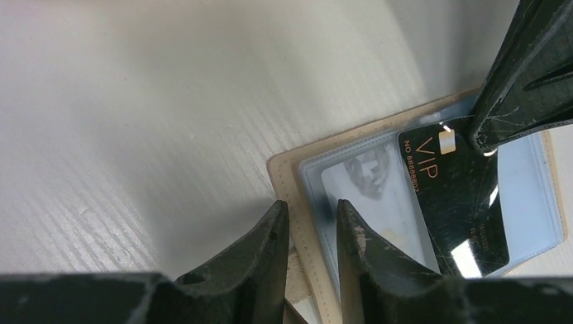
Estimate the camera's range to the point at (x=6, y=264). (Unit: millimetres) approximately 125mm
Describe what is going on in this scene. A pale surface holds a tan-edged, shallow holder with a clear plastic layer and a black card in it. A black gripper's fingers reach in from the bottom edge, and another dark, pointed tool or finger touches the card from the upper right.
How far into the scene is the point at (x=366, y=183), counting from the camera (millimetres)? approximately 156mm
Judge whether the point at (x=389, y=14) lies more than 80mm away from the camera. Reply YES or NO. YES
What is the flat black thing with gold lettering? A VIP card
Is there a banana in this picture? No, there is no banana in view.
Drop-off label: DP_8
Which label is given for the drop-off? The drop-off label is DP_8.
